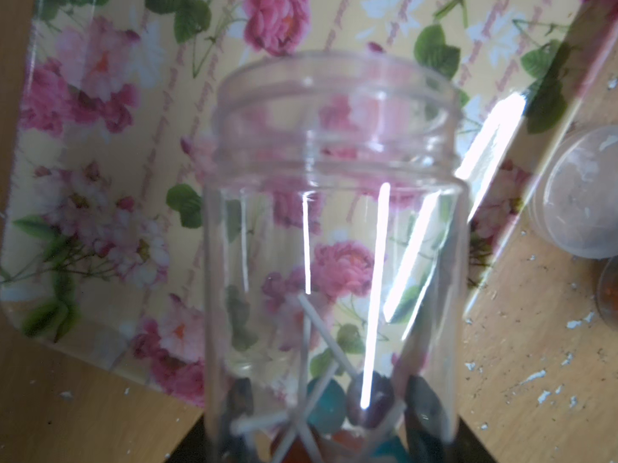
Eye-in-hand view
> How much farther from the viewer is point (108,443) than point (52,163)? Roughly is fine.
Taking point (52,163) as the reference, point (108,443) is farther away by 4cm.
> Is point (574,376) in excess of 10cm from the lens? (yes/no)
yes
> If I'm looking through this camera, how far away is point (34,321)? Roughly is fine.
Point (34,321) is at a depth of 15cm.
